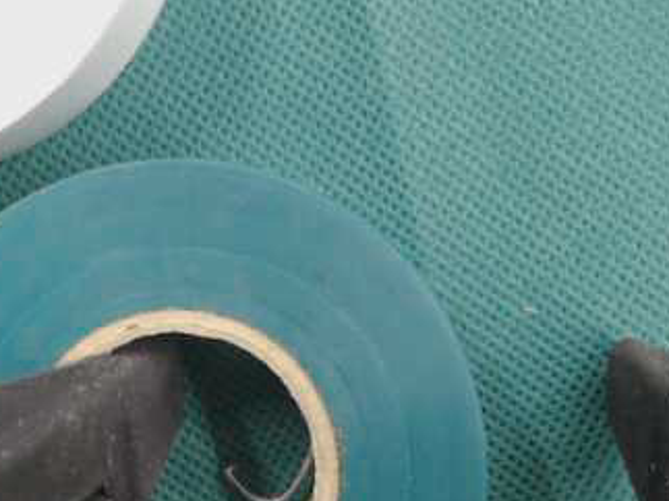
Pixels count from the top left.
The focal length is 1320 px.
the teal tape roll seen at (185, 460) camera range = 161 millimetres
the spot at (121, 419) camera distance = 140 millimetres
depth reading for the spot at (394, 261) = 143 millimetres
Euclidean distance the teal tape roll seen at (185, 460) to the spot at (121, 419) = 23 millimetres
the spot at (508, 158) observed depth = 159 millimetres
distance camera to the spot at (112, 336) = 145 millimetres
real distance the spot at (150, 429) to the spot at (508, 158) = 54 millimetres
